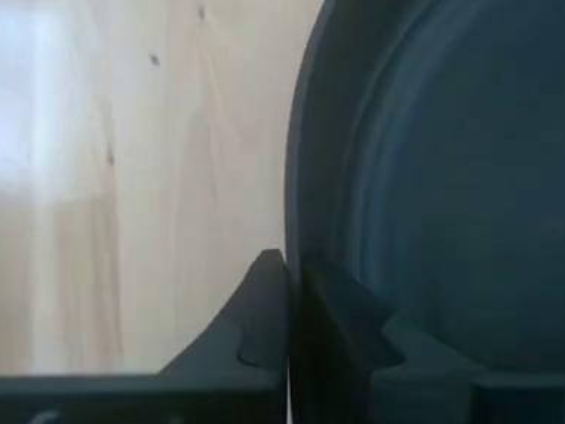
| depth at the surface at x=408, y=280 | 12.5 centimetres |
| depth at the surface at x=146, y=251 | 19.1 centimetres |
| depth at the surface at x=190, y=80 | 19.7 centimetres |
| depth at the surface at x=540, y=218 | 12.8 centimetres |
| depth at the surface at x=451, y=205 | 12.8 centimetres |
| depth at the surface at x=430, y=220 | 12.8 centimetres |
